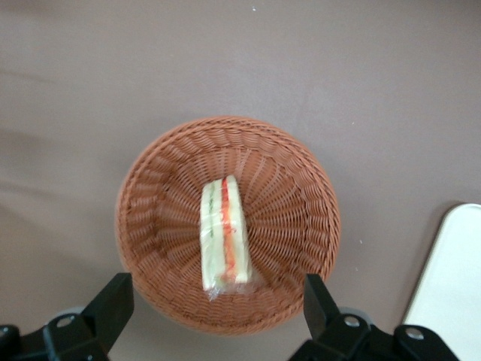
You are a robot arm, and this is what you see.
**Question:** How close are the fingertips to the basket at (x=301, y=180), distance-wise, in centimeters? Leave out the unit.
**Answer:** 25.2

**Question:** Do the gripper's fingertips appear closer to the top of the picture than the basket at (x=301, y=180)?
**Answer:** no

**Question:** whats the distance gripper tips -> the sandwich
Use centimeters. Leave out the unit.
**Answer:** 17.2

